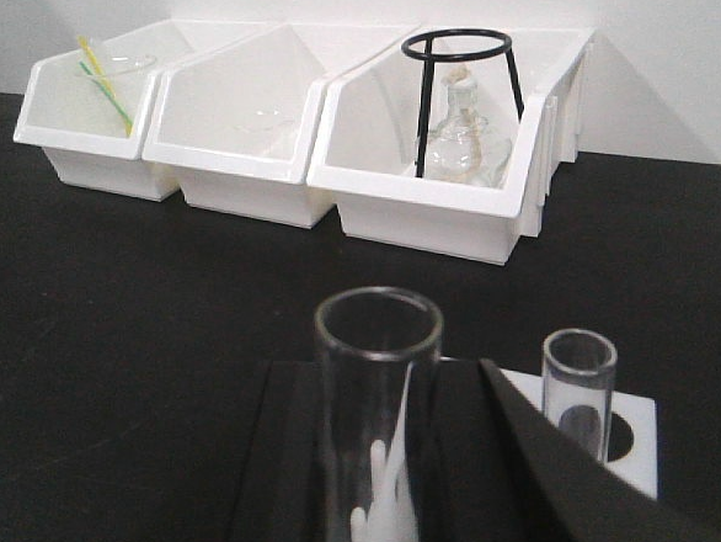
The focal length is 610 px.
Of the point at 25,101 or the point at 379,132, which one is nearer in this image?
the point at 379,132

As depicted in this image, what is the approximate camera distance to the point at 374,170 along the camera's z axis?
1.646 ft

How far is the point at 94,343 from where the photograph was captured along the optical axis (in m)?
0.393

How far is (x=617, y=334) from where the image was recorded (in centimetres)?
35.9

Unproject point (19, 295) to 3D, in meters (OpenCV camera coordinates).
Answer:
(-0.247, 0.017, 0.453)

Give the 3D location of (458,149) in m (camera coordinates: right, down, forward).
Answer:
(0.077, -0.096, 0.478)

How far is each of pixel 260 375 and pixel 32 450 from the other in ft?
0.900

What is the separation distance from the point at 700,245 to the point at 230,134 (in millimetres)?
400

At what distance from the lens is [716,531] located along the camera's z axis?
25.7cm

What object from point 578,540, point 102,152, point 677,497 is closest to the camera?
point 578,540

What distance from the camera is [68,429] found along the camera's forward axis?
33.4 centimetres

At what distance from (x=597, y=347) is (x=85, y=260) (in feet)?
1.433

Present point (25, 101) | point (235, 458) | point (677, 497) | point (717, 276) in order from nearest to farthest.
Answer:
point (235, 458) < point (677, 497) < point (717, 276) < point (25, 101)

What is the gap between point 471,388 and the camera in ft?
0.351

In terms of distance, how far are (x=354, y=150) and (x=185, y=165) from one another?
136 mm

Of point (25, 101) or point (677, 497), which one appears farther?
point (25, 101)

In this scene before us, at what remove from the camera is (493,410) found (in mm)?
101

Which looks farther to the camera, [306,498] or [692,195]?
[692,195]

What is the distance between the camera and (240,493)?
0.263 feet

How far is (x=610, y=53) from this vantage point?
517 mm

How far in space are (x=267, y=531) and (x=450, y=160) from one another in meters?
0.428

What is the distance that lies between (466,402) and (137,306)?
361 millimetres

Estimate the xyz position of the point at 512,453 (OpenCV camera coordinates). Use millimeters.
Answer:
(22, 26, 88)
